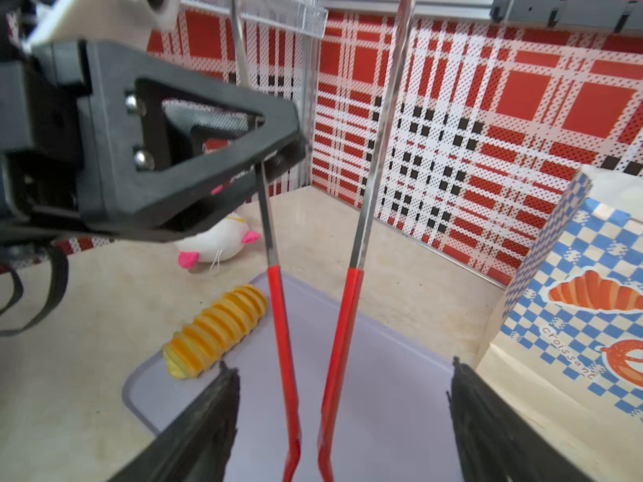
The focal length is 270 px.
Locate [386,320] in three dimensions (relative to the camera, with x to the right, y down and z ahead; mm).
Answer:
(111, 125, 453)

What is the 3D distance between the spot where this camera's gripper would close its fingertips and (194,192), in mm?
92

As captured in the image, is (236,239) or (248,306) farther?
(236,239)

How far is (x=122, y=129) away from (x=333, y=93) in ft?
2.42

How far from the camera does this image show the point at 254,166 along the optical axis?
0.14 meters

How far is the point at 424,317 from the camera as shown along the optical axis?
464mm

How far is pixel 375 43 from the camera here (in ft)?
2.03

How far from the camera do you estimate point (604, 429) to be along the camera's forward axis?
0.28 meters

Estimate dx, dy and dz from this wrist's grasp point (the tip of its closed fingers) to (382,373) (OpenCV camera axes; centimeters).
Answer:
(7.9, 12.4, 27.8)

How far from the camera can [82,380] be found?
1.129 ft

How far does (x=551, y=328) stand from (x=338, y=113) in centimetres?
67.9

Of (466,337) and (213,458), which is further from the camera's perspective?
(466,337)

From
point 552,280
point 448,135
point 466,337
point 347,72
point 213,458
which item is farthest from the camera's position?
point 347,72

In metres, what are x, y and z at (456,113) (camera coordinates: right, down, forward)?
(0.292, -0.258, 0.553)

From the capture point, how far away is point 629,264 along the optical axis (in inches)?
8.33

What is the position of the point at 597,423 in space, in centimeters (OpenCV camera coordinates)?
(31.2, 19.3, 28.1)

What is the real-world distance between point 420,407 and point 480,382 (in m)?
0.32

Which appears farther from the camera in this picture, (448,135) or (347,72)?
(347,72)

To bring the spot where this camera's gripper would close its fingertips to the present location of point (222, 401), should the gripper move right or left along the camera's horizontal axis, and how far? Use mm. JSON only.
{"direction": "left", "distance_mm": 38}

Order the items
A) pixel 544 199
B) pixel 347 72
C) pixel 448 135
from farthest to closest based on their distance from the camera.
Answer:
pixel 347 72 → pixel 448 135 → pixel 544 199

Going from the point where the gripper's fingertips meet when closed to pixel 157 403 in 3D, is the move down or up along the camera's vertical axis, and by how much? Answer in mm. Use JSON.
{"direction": "down", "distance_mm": 123}

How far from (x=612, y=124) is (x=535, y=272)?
0.33 meters

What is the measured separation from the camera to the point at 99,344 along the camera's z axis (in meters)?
0.38

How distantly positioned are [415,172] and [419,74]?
0.20m

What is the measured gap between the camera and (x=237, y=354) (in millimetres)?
382

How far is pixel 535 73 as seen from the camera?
17.30 inches

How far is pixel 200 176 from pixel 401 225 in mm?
699
